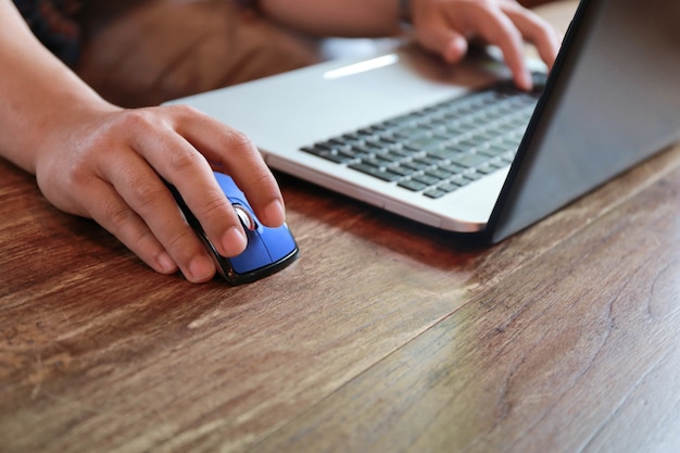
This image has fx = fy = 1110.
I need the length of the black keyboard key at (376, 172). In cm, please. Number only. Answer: 3.8
